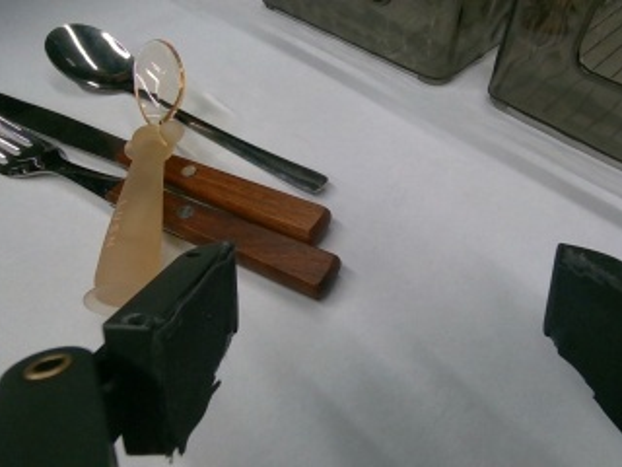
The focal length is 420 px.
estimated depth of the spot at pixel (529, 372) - 12.1 cm
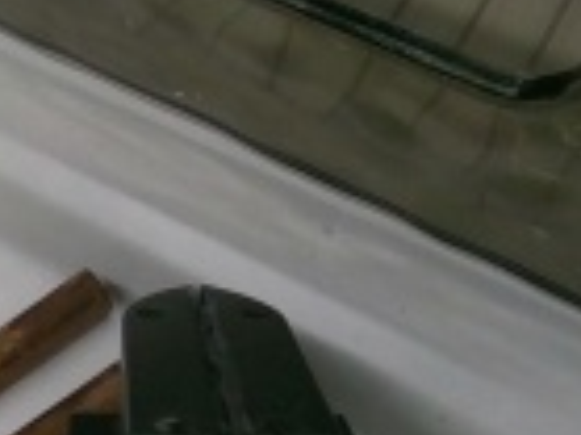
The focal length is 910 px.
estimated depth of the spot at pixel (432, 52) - 10.1 cm
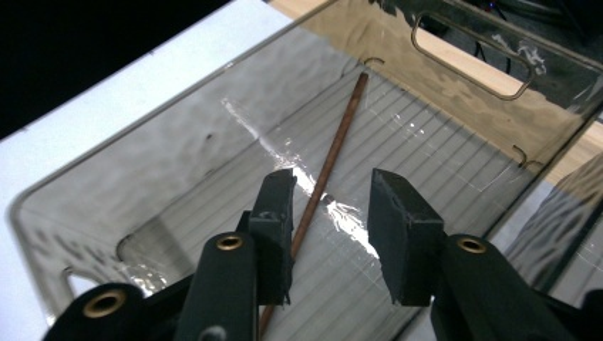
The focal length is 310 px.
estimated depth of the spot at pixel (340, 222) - 20.1 cm
